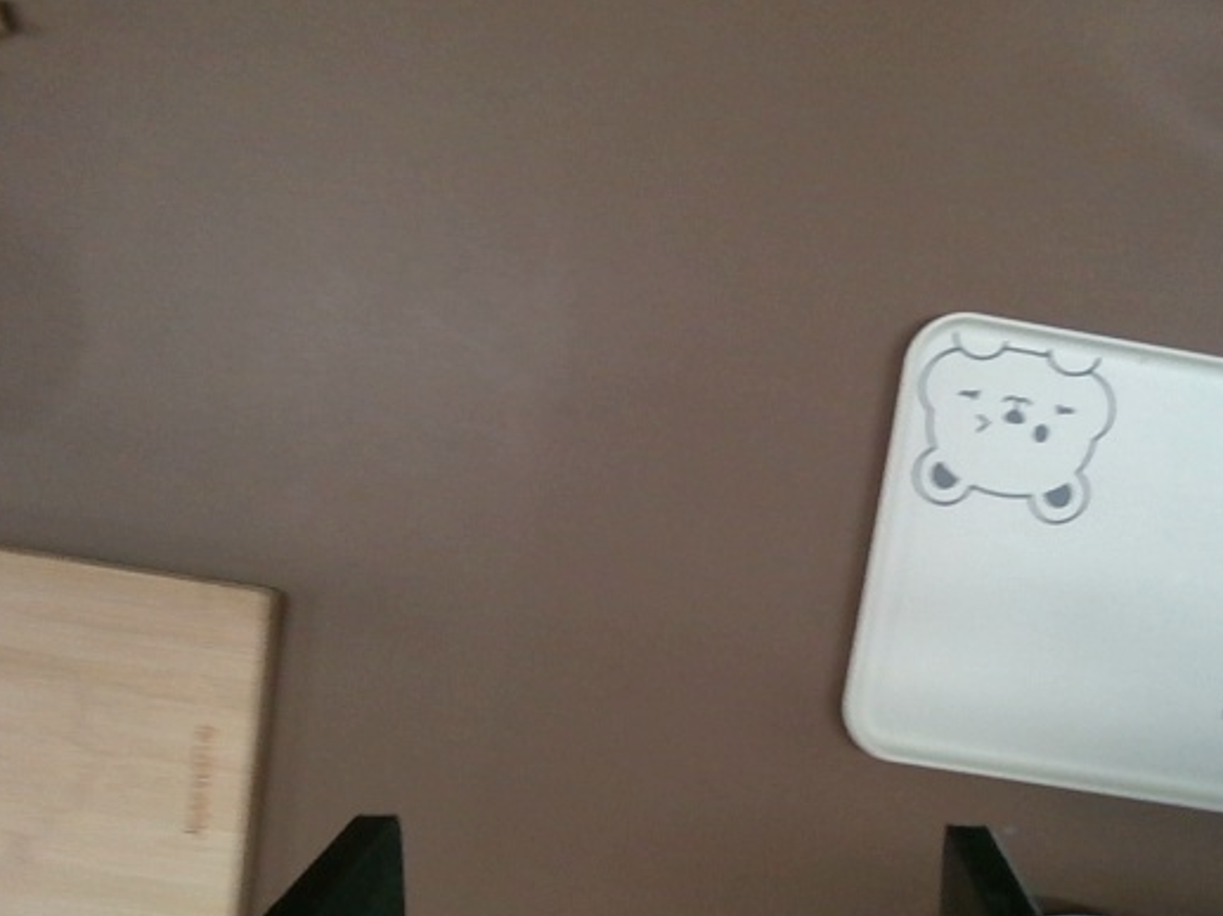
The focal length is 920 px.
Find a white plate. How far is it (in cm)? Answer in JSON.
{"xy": [1167, 576], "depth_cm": 54.9}
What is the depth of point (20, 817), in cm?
54.3
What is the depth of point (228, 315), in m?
0.54
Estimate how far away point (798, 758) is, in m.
0.56
